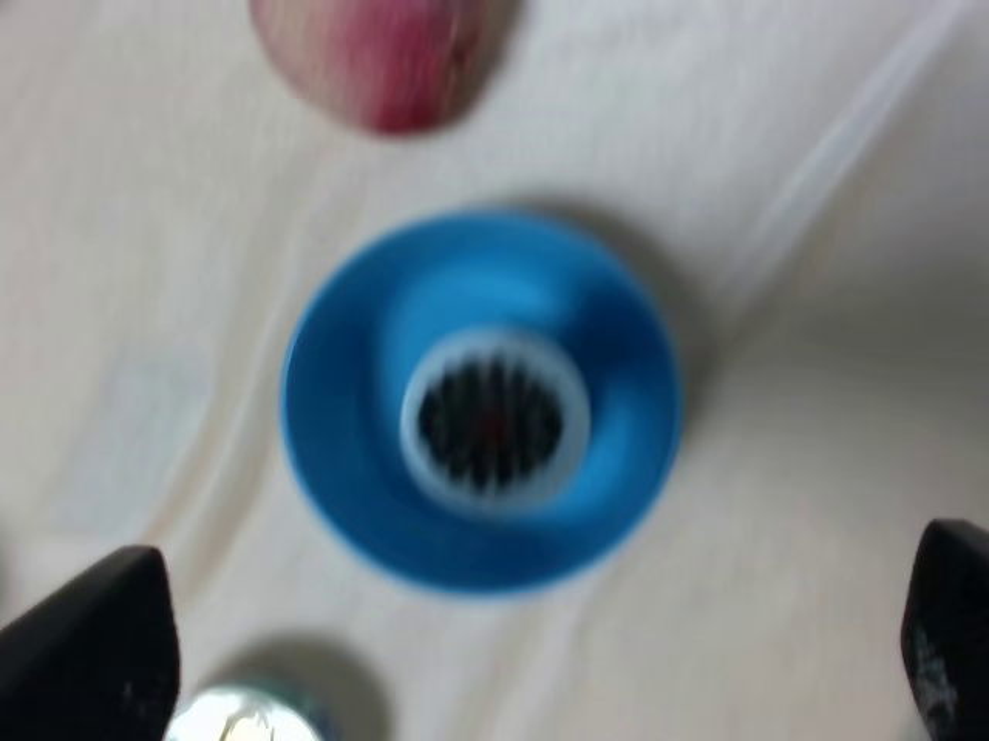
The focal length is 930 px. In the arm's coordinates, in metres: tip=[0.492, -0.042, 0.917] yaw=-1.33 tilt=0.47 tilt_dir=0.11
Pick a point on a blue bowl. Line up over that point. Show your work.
Blue bowl: pixel (444, 277)
Going straight down, the gripper lands at: (473, 503)
Error right in the image: about -0.010 m
Error up in the image: about 0.073 m
Image right, in the arm's axes = (cos(yaw), sin(yaw)) = (cos(-1.33), sin(-1.33)) = (0.238, -0.971)
Image up, in the arm's axes = (-sin(yaw), cos(yaw)) = (0.971, 0.238)
Move = error right * image right + error up * image up = -0.010 * (0.238, -0.971) + 0.073 * (0.971, 0.238) = (0.069, 0.027) m
Target = tip + move = (0.492, -0.042) + (0.069, 0.027) = (0.561, -0.015) m
Length of the move = sqrt(0.069^2 + 0.027^2) = 0.074 m
Lined up to begin with (within 0.02 m)? 0.074 >= 0.02, so no
